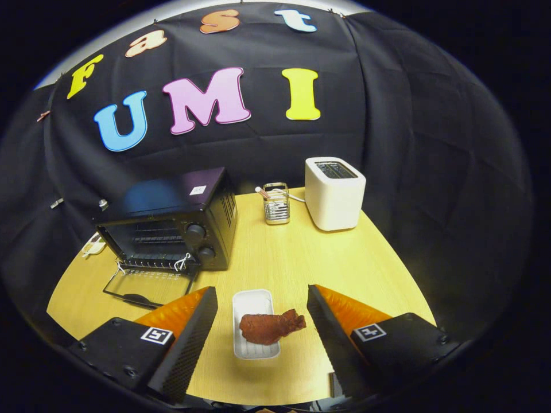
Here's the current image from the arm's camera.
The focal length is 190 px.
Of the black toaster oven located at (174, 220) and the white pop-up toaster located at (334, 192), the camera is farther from the white pop-up toaster.
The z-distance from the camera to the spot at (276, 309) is 299 mm.
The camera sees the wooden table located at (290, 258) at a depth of 418 mm.
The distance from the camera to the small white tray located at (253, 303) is 292 mm.
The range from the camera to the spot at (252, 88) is 642 mm.
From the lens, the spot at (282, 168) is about 849 mm away.
